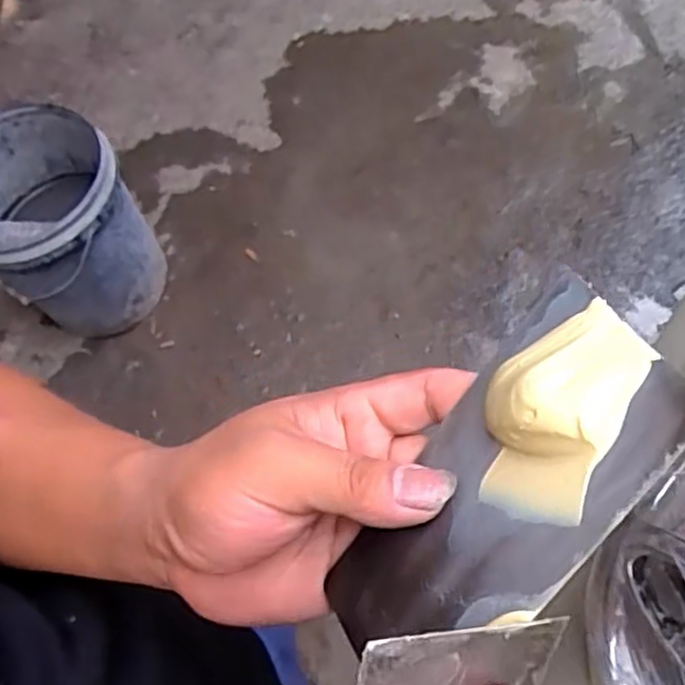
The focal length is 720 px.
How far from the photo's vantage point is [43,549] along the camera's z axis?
302 mm

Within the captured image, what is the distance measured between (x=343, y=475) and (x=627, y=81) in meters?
1.68

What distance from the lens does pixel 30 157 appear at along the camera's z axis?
1392 millimetres

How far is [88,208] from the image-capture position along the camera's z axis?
47.89 inches

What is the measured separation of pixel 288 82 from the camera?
172.2cm

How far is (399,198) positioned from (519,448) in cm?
147.8

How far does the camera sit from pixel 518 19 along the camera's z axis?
176.4 cm

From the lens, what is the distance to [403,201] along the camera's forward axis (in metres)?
1.64

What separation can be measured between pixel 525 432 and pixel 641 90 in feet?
5.45

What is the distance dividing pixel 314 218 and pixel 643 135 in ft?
2.52

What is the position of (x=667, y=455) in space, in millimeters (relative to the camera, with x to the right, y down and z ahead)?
(85, 29, 184)

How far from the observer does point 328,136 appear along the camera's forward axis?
1.65 meters

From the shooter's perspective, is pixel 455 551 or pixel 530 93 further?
pixel 530 93

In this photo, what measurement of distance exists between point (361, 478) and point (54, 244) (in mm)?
1082

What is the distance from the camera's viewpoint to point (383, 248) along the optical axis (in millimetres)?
1644

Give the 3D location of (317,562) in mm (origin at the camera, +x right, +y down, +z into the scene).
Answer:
(-9, 78, 254)

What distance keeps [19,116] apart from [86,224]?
0.26 meters

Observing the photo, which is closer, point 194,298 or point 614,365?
point 614,365

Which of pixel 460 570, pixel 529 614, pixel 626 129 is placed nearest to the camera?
pixel 529 614

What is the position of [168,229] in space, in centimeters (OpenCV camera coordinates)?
(-38.8, -25.0, 164.2)

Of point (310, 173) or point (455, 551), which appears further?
point (310, 173)

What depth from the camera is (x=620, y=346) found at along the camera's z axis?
0.20 metres

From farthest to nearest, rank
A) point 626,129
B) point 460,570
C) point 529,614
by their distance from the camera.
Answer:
point 626,129
point 460,570
point 529,614
